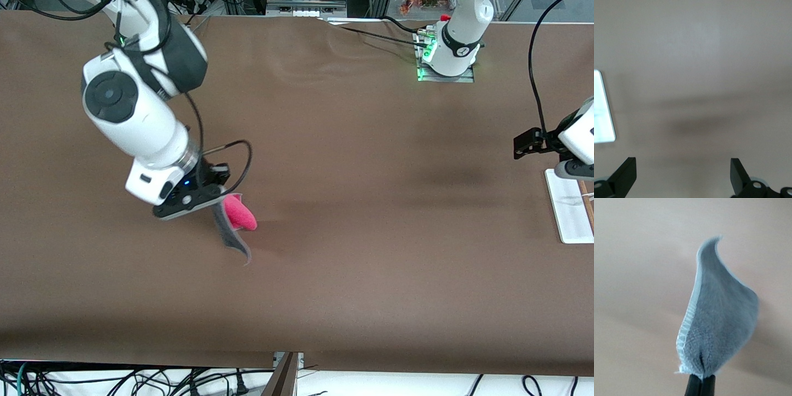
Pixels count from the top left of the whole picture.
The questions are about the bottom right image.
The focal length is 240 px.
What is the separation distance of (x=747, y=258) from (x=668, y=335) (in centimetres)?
21.6

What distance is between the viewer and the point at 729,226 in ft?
1.48

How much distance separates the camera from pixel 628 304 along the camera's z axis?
506 mm

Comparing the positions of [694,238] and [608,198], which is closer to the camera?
[694,238]

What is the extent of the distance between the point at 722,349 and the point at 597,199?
18.16 inches

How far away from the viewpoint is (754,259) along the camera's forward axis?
17.47 inches

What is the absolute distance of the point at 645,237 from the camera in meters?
0.49

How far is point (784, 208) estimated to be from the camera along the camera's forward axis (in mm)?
428

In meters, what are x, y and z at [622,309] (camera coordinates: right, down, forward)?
(-0.144, 0.026, 0.510)

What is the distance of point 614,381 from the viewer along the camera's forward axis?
1.706 feet

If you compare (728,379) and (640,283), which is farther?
(640,283)

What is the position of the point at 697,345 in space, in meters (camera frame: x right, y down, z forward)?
(0.003, 0.036, 0.180)

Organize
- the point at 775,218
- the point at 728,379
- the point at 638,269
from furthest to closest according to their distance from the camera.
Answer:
the point at 638,269 → the point at 728,379 → the point at 775,218

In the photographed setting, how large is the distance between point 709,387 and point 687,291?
13.54 inches

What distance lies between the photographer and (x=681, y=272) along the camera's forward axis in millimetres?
479

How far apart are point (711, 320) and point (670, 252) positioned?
1.032 ft

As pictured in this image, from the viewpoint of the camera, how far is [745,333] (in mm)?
208

